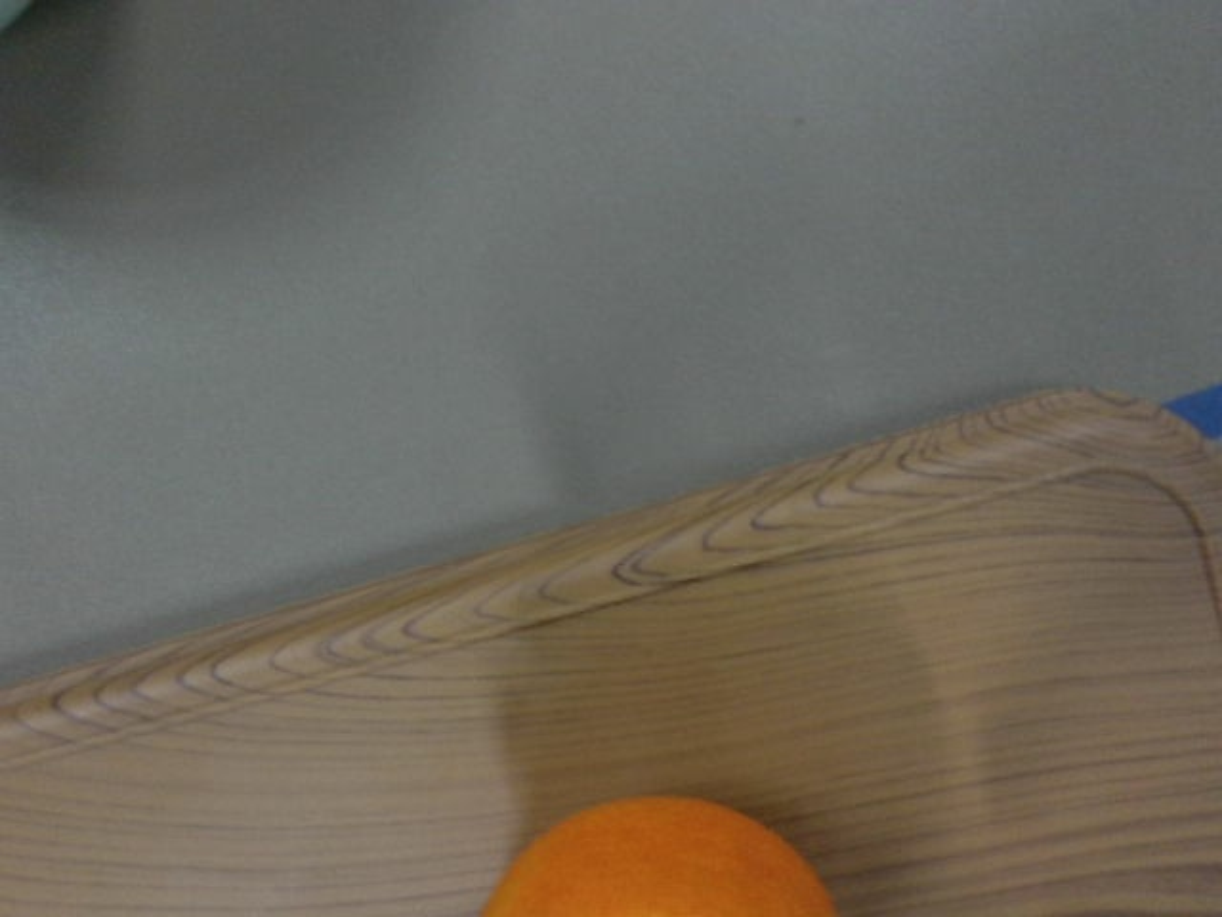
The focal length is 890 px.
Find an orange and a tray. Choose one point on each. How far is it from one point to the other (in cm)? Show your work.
Orange: at (646, 854), depth ~ 14.2 cm
Tray: at (927, 648), depth ~ 16.3 cm
Gap in the image plane ~ 6.0 cm
Depth gap = 16.3 - 14.2 = 2.1 cm
Total distance = sqrt(gap in the image plane**2 + depth gap**2) = sqrt(6.0**2 + 2.1**2) = 6.4 cm
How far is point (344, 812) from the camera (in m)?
0.17
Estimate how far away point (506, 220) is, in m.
0.18
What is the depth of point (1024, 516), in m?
0.16
